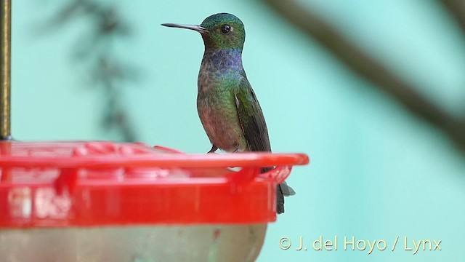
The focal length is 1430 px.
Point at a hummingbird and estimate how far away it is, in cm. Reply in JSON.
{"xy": [229, 93], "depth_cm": 54.5}
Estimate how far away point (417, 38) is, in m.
0.582
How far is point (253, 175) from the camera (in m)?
0.315
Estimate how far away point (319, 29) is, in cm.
33.1
